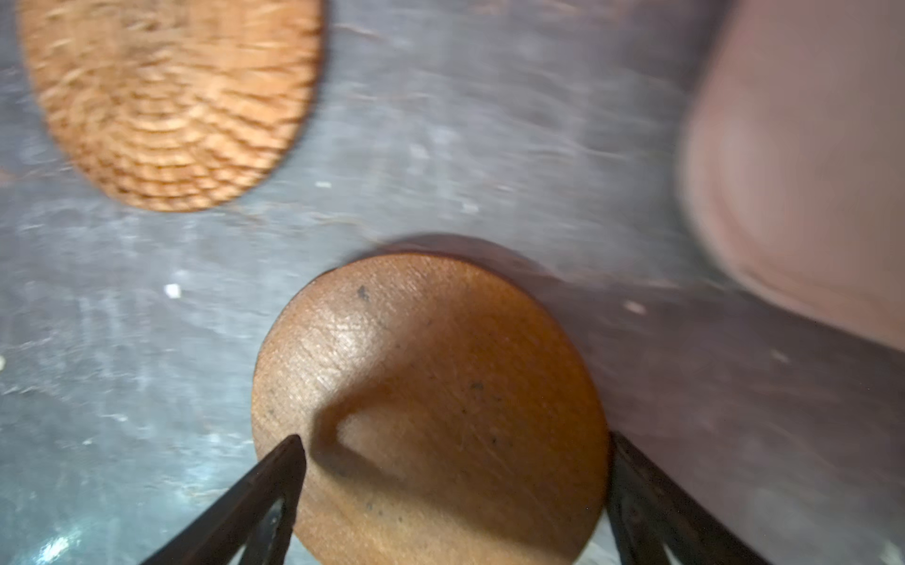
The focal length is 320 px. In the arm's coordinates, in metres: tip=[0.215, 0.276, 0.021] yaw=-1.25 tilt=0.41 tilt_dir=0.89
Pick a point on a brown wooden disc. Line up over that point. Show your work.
Brown wooden disc: at (422, 375)
Where the gripper would land: (443, 455)
Gap right in the picture ≈ -0.004 m
Gap up in the picture ≈ 0.025 m
Picture right, in the arm's axes = (cos(yaw), sin(yaw)) = (cos(-1.25), sin(-1.25)) = (0.315, -0.949)
Picture up, in the arm's axes = (-sin(yaw), cos(yaw)) = (0.949, 0.315)
Move = gap right * picture right + gap up * picture up = -0.004 * (0.315, -0.949) + 0.025 * (0.949, 0.315) = (0.022, 0.012) m
Goal = tip + move = (0.215, 0.276) + (0.022, 0.012) = (0.237, 0.288) m
Distance to move = sqrt(0.022^2 + 0.012^2) = 0.025 m
Lined up already (within 0.02 m)? 0.025 >= 0.02, so no
